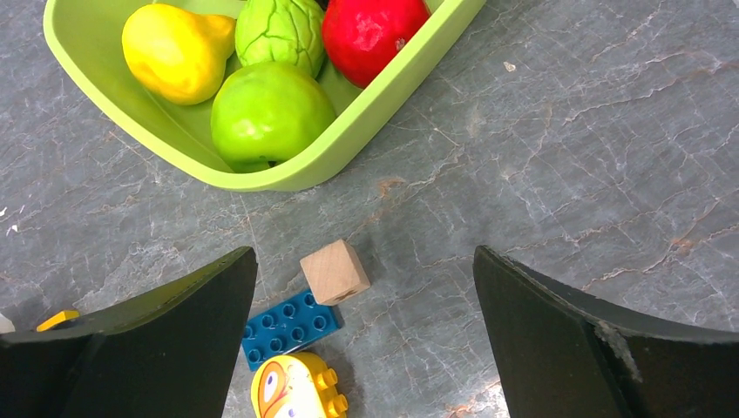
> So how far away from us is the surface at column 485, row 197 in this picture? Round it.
10 inches
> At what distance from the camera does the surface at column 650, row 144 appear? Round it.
9 inches
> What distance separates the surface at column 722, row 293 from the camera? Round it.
8 inches
